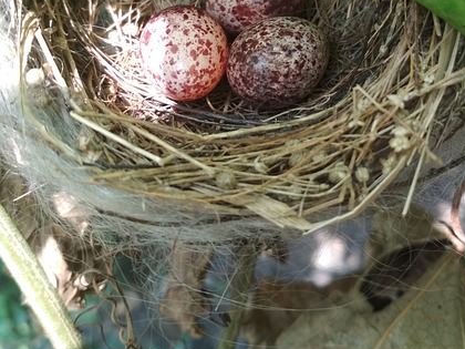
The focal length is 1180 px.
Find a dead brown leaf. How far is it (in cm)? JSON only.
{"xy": [187, 289], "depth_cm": 25.9}
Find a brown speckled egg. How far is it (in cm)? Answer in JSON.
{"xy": [277, 62], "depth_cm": 24.9}
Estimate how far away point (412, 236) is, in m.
0.266
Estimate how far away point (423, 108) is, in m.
0.225
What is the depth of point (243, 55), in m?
0.254
